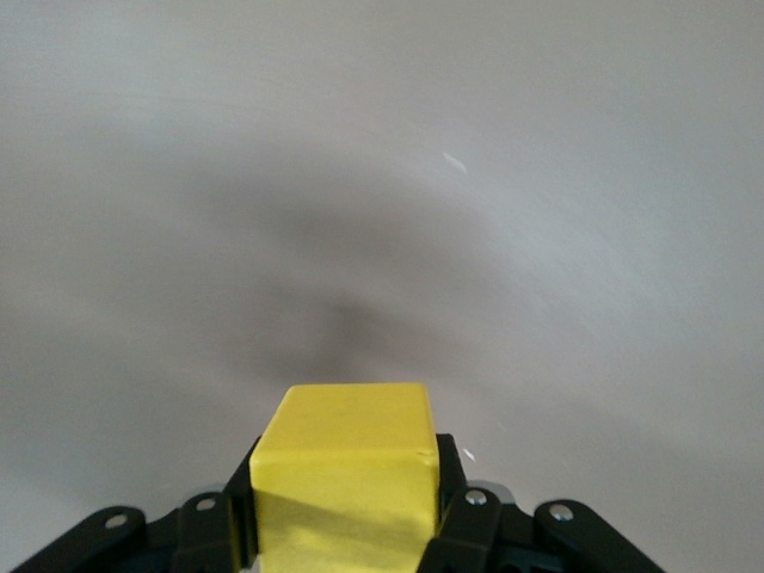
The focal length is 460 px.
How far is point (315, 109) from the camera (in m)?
0.255
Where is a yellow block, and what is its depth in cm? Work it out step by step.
Pixel: (343, 462)
Opposite edges: (251, 478), (438, 478)
Apparent size = 438 - 251 = 187 px
Real size: about 5.0 cm
Depth = focal length * real size / apparent size = 460 * 5.0 / 187 = 12.3 cm
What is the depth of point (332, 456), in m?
0.120
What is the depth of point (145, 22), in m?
0.260
